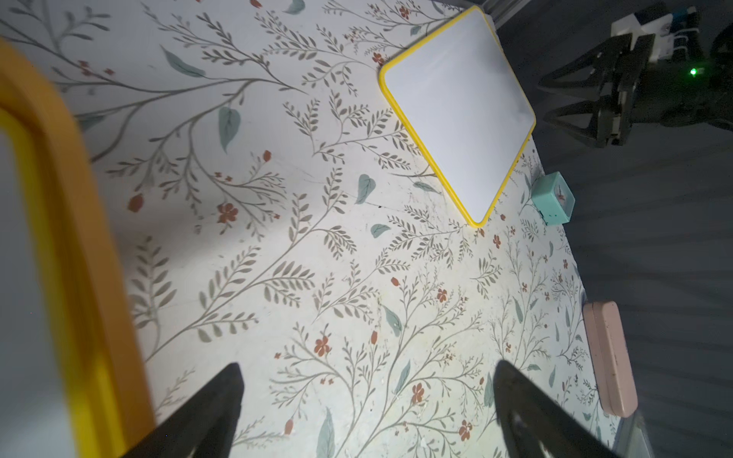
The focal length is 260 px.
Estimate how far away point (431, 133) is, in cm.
30.4
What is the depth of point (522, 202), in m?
0.396
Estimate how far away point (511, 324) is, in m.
0.328
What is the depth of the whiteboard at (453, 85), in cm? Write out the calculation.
Real span ~ 21.6 cm
Opposite edges: (423, 38), (510, 173)
Apparent span = sqrt((510 - 423)**2 + (173 - 38)**2) = 161 px
Depth = focal length * real span / apparent span = 260 * 21.6 / 161 = 34.9 cm
